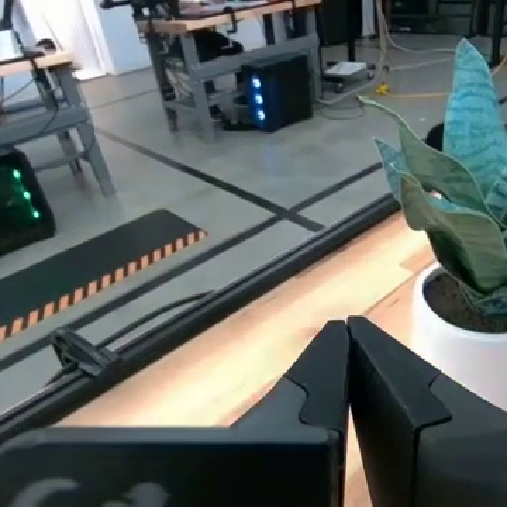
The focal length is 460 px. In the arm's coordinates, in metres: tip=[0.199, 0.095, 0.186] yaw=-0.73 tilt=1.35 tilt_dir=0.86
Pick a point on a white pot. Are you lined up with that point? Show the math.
White pot: pixel (496, 364)
Where the gripper would land, going straight down: below the picture
Offset right in the picture ~ 0.104 m
Offset up in the picture ~ 0.130 m
Picture right, in the arm's axes = (cos(yaw), sin(yaw)) = (cos(-0.73), sin(-0.73)) = (0.745, -0.667)
Picture up, in the arm's axes = (-sin(yaw), cos(yaw)) = (0.667, 0.745)
Move = offset right * picture right + offset up * picture up = 0.104 * (0.745, -0.667) + 0.130 * (0.667, 0.745) = (0.164, 0.027) m
Target = tip + move = (0.199, 0.095) + (0.164, 0.027) = (0.363, 0.122) m
Distance to move = sqrt(0.164**2 + 0.027**2) = 0.166 m
Lined up (within 0.02 m)? 0.166 >= 0.02, so no
